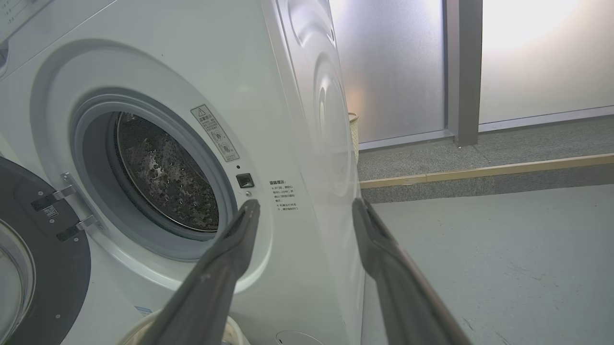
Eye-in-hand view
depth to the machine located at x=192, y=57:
10 inches
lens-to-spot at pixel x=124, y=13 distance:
10 inches
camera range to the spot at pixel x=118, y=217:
19 inches
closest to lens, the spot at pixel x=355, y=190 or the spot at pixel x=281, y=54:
The spot at pixel x=281, y=54
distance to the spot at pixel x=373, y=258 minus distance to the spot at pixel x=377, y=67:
-40 inches
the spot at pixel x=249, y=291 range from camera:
17 inches
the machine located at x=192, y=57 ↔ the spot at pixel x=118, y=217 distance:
16 inches
